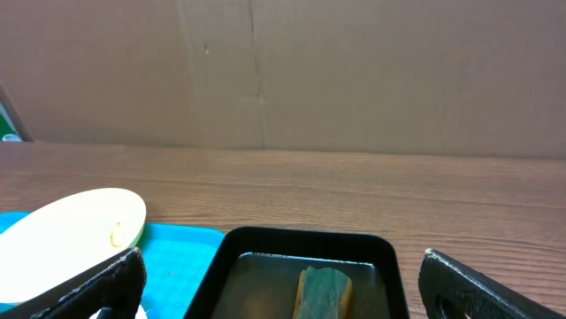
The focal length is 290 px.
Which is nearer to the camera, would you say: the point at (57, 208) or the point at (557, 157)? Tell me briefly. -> The point at (57, 208) sits closer.
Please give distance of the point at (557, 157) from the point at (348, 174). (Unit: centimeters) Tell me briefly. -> Close to 40.1 centimetres.
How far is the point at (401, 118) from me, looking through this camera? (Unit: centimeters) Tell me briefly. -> 56.6 centimetres.
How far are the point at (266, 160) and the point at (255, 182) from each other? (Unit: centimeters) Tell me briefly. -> 9.1 centimetres
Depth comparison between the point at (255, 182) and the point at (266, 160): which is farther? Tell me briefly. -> I think the point at (266, 160).
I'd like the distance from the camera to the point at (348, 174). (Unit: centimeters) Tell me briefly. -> It's about 53.6 centimetres away.
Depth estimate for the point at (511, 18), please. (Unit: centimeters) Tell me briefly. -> 45.7 centimetres from the camera.
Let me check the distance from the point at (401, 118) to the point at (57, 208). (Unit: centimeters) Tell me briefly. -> It's about 60.5 centimetres.
